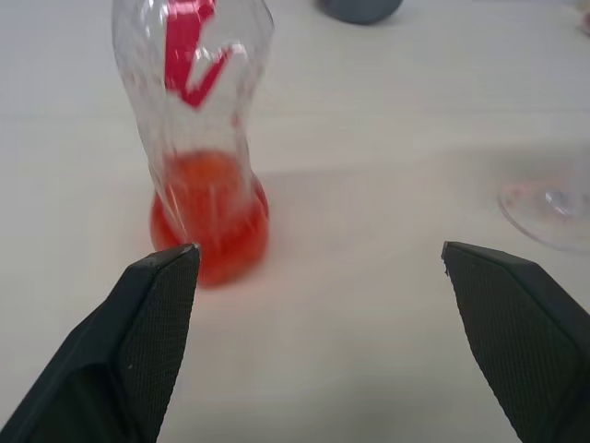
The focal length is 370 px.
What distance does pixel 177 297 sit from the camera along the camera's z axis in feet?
0.275

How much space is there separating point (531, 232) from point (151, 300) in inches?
10.16

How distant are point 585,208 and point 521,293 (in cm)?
25.5

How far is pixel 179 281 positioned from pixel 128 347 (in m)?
0.025

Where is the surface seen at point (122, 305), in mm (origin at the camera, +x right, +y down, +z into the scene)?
(-31, 15, 65)

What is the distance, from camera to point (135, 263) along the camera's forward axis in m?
0.079

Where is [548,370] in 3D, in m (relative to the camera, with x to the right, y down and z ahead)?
(0.045, 0.026, 0.063)

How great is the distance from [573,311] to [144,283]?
3.13 inches

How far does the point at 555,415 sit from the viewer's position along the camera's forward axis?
62 mm

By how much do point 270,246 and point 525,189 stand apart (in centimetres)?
20.3

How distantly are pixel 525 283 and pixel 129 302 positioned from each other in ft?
0.249

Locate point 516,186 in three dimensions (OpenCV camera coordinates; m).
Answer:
(0.170, -0.028, 0.275)

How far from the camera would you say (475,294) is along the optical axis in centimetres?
8.7

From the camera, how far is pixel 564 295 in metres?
0.068

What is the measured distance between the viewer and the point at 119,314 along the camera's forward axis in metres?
0.063

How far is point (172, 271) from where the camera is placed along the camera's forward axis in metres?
0.081

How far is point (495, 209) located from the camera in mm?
259

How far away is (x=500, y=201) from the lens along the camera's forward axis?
0.867 feet
